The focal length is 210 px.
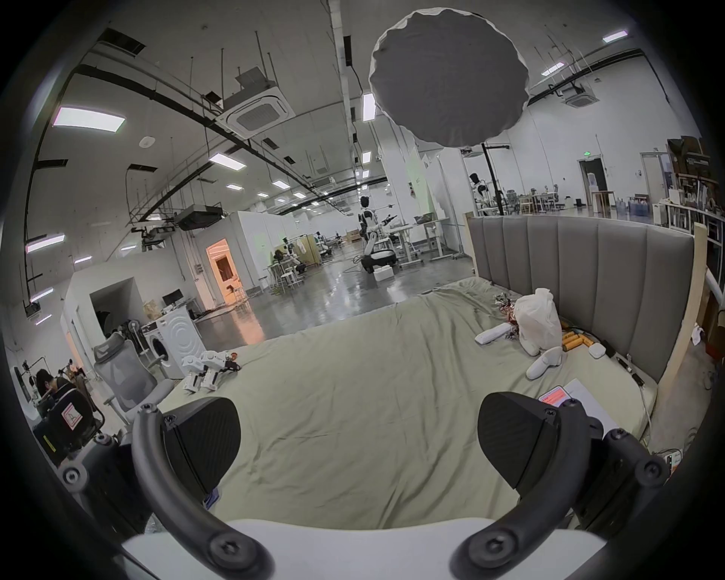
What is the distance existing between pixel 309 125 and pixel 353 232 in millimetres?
3994

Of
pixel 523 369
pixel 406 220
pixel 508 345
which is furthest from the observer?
pixel 406 220

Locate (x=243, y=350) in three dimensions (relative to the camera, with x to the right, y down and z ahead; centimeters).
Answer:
(-76.5, 38.8, 121.1)

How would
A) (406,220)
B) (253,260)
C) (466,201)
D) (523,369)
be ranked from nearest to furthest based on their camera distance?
(523,369) < (466,201) < (406,220) < (253,260)

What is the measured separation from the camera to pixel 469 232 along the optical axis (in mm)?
1107

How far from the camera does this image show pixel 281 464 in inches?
15.96

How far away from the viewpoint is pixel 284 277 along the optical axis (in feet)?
19.928

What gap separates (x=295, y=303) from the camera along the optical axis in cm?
407.9

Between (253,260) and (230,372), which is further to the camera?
(253,260)

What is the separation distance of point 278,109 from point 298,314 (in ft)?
11.174

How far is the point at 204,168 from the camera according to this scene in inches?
143.07

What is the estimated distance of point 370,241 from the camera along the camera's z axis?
4.243 meters

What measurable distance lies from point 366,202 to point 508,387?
4.226 m

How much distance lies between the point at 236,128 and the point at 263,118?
1.505 feet

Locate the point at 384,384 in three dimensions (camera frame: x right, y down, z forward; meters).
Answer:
(0.068, 0.293, 0.624)

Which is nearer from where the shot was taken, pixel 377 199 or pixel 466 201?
pixel 466 201

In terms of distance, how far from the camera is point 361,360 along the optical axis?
0.795 metres

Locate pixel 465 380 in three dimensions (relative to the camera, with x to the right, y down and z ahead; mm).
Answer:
(287, 250, 525)

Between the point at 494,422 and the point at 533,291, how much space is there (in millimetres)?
876

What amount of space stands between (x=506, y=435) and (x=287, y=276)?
19.738 feet

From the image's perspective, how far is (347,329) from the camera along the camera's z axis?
1.097 m

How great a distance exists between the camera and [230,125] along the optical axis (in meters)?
2.269

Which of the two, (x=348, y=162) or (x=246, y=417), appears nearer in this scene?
(x=246, y=417)
